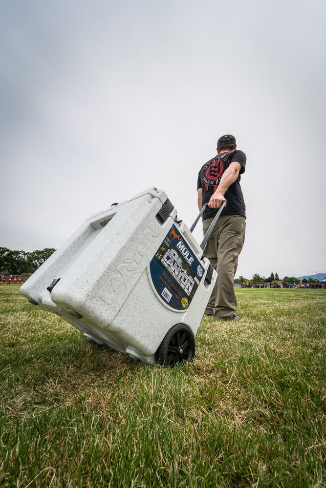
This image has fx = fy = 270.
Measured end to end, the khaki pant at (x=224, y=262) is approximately 0.89 m.
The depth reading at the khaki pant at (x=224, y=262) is 2.30 m.
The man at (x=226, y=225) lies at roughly 2.37 m from the camera.
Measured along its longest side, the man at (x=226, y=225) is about 1.59 m.
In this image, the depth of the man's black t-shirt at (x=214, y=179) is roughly 2.46 m.
